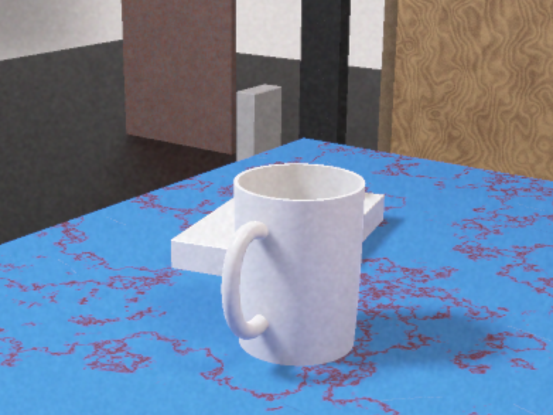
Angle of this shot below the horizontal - 18 deg
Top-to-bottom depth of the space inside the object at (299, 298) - 9.4 centimetres
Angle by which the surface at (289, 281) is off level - 89 deg
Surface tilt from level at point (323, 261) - 89 deg
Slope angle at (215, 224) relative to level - 0 deg
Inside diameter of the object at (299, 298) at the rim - 7.1 centimetres
